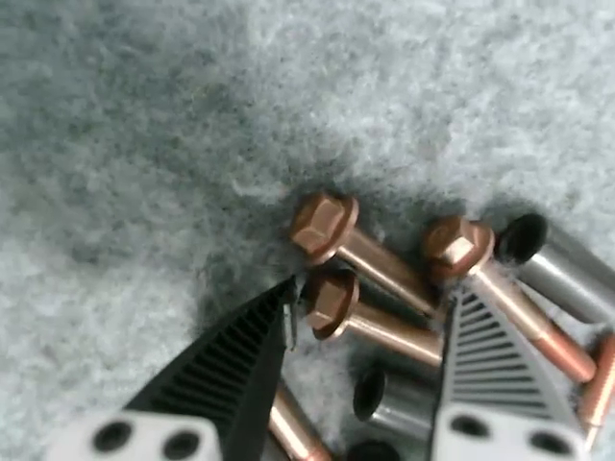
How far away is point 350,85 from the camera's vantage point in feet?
0.327

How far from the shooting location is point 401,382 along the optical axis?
0.396ft

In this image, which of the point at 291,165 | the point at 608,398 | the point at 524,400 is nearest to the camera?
the point at 524,400

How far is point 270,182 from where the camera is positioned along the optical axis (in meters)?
0.105

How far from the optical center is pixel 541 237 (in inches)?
4.34

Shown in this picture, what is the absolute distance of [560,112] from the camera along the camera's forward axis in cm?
10.6

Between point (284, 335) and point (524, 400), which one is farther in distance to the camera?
point (284, 335)

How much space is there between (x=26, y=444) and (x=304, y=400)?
0.256 ft

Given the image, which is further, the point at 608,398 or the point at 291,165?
the point at 608,398

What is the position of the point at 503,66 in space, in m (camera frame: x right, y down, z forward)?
(0.046, -0.038, 0.102)

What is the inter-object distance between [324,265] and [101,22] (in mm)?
75

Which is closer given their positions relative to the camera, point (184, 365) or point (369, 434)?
point (184, 365)

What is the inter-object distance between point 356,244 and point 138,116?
0.059m

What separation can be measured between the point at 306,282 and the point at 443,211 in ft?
0.131

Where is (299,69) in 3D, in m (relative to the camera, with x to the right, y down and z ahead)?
(-0.002, -0.036, 0.098)

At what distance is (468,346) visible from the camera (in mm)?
94

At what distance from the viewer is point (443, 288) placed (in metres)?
0.115

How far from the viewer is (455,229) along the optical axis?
10.7 centimetres

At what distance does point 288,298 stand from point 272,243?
0.015 m

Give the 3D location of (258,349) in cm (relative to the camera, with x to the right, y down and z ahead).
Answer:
(-1.1, 2.7, 10.0)

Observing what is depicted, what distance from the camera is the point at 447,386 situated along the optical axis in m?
0.084

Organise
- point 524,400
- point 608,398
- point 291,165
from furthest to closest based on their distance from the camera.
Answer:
1. point 608,398
2. point 291,165
3. point 524,400

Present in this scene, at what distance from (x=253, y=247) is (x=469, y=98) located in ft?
0.208
